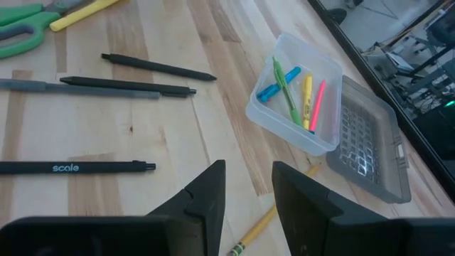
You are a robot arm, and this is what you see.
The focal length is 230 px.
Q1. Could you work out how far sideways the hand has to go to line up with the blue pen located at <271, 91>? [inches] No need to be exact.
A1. right by 2 inches

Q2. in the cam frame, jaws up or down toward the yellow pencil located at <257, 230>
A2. down

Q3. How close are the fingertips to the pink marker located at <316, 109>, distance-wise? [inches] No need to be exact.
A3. 12 inches

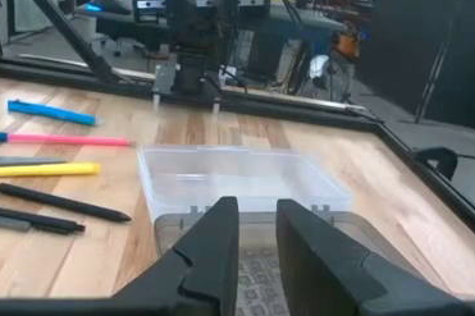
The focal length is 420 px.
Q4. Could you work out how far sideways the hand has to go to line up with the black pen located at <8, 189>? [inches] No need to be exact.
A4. left by 9 inches

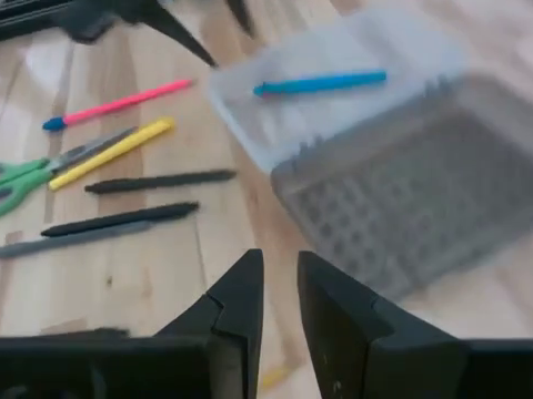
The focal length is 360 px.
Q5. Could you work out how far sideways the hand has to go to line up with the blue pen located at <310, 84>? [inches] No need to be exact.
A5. right by 2 inches

